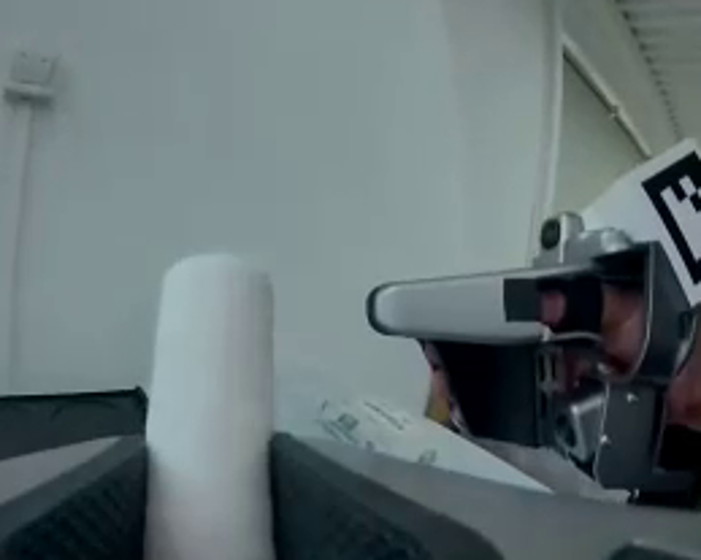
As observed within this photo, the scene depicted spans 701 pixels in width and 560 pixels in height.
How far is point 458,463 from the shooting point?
1.879 ft

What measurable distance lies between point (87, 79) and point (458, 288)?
697 mm

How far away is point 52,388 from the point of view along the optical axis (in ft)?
2.042

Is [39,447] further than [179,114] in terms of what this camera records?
No

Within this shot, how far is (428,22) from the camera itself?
3.851 ft

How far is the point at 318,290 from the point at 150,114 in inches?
23.15

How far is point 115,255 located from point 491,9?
5.222 feet

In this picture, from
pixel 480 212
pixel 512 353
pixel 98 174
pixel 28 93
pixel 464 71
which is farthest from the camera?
pixel 480 212

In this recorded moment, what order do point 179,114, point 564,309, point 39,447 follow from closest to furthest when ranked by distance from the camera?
point 564,309
point 39,447
point 179,114

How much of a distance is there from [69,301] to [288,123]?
0.606 metres

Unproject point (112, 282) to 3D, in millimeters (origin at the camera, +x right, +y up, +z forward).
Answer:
(-435, -11, 669)

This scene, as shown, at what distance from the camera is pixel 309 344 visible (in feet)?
3.514

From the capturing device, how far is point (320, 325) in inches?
42.57

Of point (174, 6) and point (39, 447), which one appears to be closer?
point (39, 447)

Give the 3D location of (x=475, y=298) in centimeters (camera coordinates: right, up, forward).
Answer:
(5.9, -0.9, 20.4)

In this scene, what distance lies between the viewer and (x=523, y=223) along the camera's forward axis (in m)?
1.846

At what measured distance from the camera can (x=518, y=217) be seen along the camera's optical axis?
1795 mm

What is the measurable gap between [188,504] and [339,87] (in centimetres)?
102.3

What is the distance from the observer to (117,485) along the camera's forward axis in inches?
2.90

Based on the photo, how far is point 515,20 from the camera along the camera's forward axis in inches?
62.36

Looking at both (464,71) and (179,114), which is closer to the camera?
(179,114)

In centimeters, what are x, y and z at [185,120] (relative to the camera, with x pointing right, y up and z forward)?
(-30.3, 31.2, 70.5)

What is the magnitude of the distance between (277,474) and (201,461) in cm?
1.9
